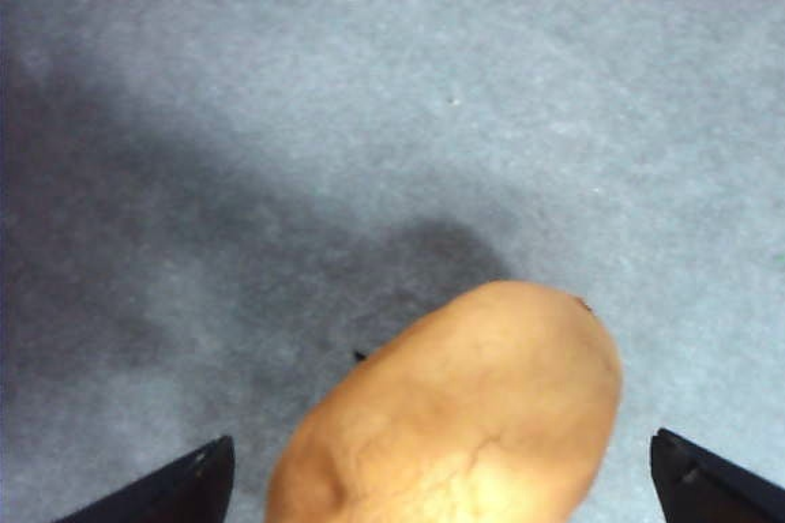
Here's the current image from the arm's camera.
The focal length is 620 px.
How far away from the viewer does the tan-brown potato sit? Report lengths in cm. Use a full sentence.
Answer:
From the look of it, the tan-brown potato is 12cm from the camera.
